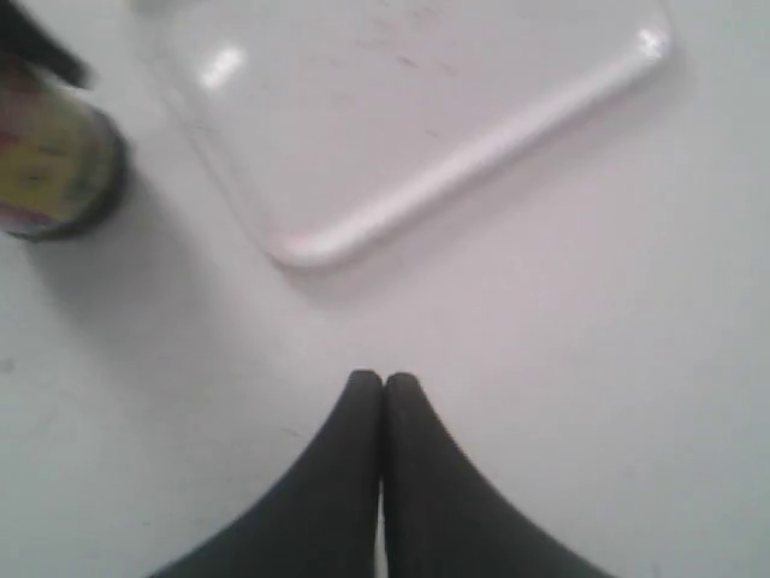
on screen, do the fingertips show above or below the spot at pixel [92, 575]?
above

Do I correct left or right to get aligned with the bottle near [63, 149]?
left

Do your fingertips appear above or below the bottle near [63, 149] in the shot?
below

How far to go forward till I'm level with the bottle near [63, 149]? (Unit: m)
approximately 0.13 metres

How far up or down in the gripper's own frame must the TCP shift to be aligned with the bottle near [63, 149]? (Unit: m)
0.03 metres up

